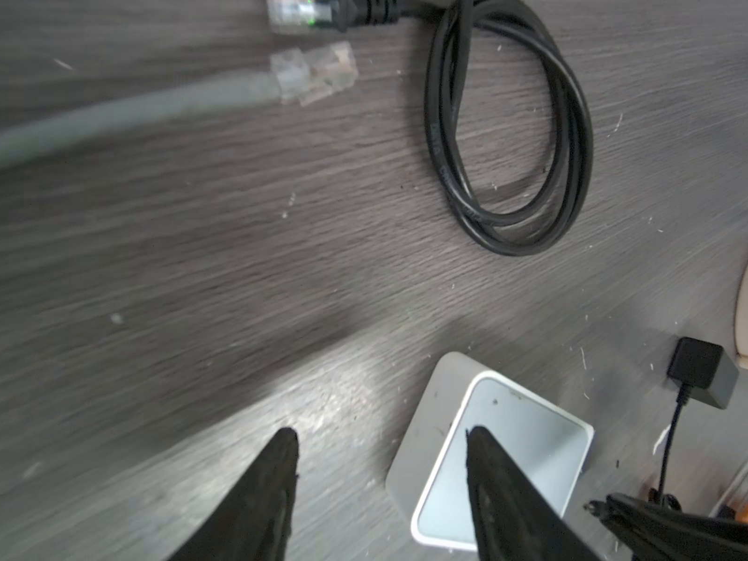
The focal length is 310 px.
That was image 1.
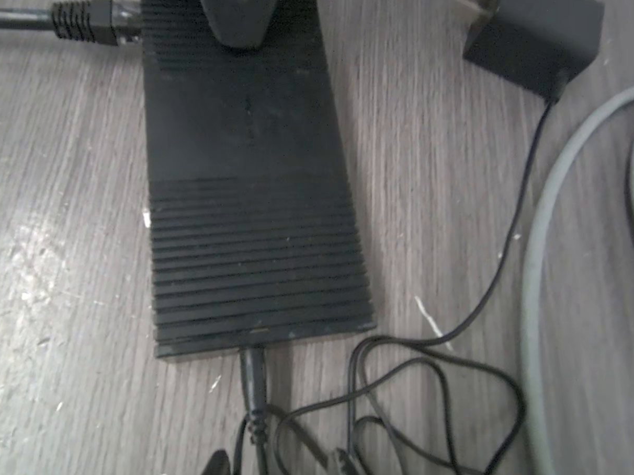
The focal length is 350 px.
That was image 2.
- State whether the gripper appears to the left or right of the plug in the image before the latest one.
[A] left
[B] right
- [A]
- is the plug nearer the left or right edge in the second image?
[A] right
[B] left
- [A]
